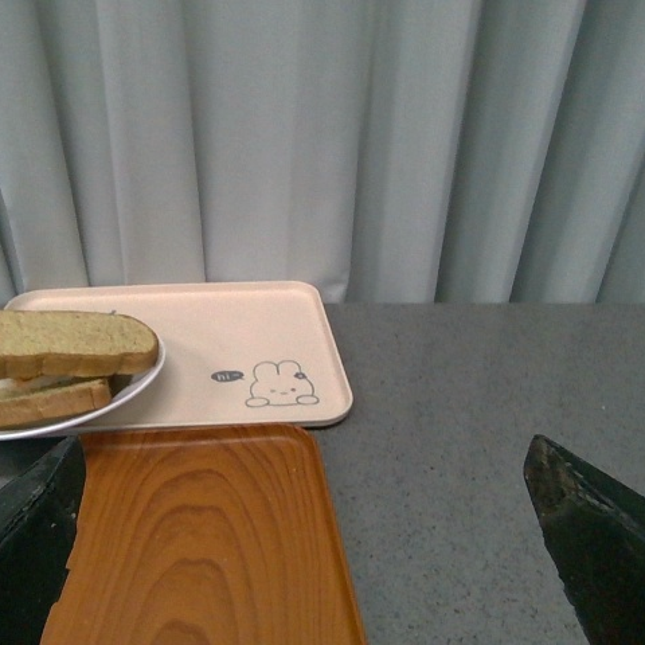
Q: How far back from the lens is the wooden tray at [203, 538]?
A: Its depth is about 37 cm.
Q: Before approaching the wooden tray at [203, 538], how far must I move horizontally and vertically to be lined up?
A: Move 4 cm to the left and 24 cm down.
